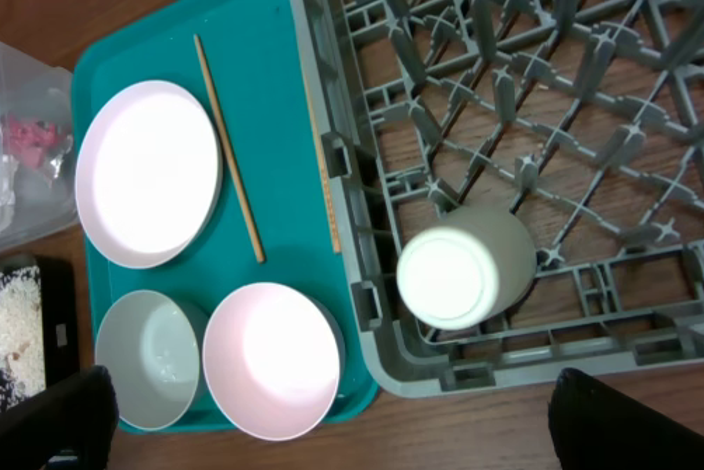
Q1. What planar nudge makes the fingers point straight at the grey rack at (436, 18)? A rough figure will do. Answer in a sentence.
A1. Slide 3in right and 3in up.

Q2. In this picture, how far from the camera is the small pale pink bowl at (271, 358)? A rough figure will do. Answer in a sentence.
A2. It's roughly 15in from the lens.

Q3. How far in front of the tool tip does the grey rack sit along the approach axis, ignoring sideways offset? A rough figure will do. Tell me briefly.
A3. Still 12in.

Q4. Forward gap along the approach axis between gripper tips and the teal tray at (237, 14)? A rough figure will do. Tell me briefly.
A4. About 16in.

Q5. To grab the teal tray, do I steer left or right? Tell me briefly.
A5. Should be left.

